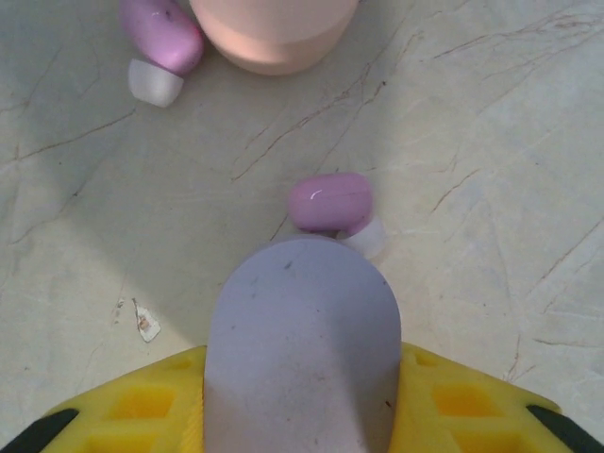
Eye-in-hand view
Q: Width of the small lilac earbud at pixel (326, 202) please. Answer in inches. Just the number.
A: 0.6
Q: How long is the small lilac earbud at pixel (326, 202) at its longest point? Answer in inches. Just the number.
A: 0.9
